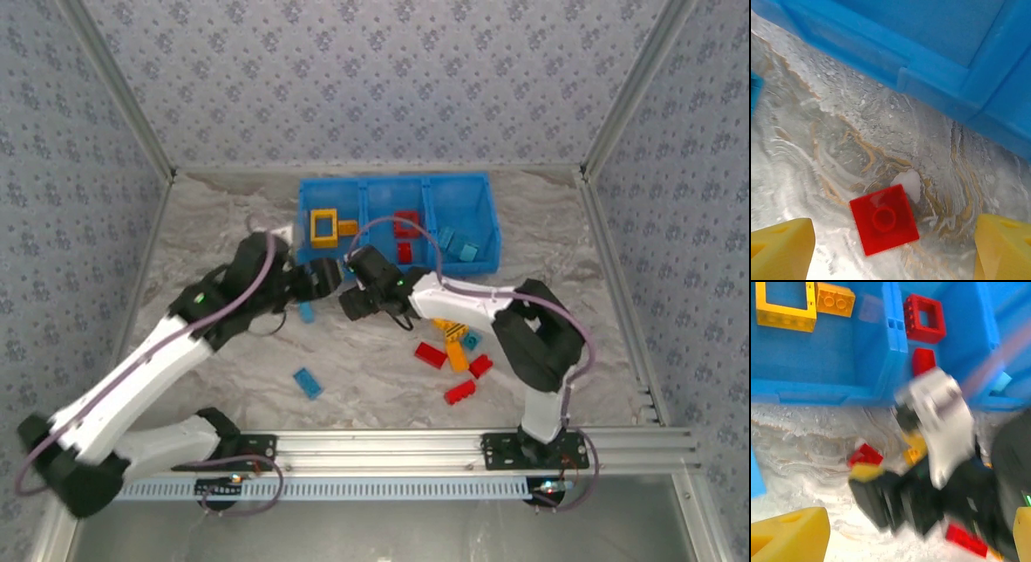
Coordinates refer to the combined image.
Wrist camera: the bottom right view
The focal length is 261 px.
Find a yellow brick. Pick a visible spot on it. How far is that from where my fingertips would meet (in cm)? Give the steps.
Where the fingertips would meet: at (921, 521), depth ≈ 9.3 cm
Yellow brick: at (835, 299), depth ≈ 35.0 cm
Forward = object depth - fingertip depth = 35.0 - 9.3 = 25.7 cm
Right of the fingertips ≈ -11.3 cm
Down from the fingertips ≈ -20.4 cm
Total distance = sqrt(forward^2 + right^2 + down^2) = sqrt(25.7^2 + (-11.3)^2 + (-20.4)^2) = 34.7 cm
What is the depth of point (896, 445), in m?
0.370
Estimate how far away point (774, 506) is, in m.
0.278
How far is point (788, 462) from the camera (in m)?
0.295
